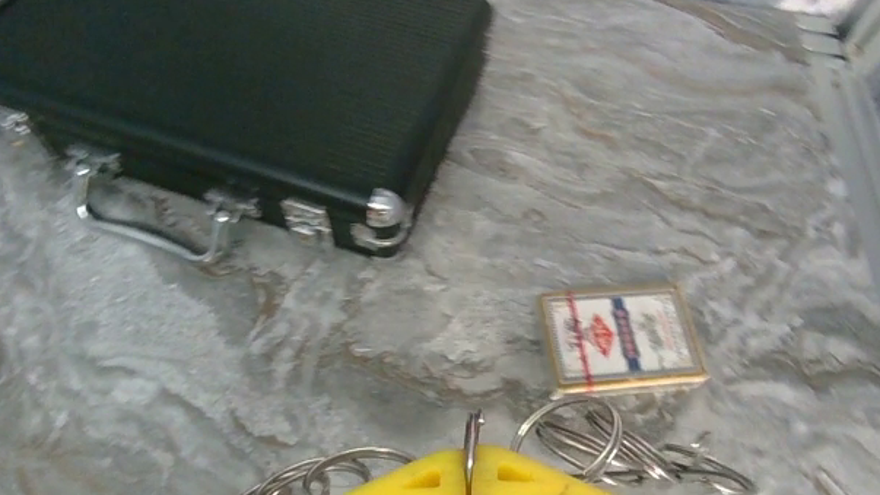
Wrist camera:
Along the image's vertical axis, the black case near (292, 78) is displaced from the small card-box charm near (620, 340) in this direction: up.
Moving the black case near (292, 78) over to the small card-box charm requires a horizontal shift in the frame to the right.
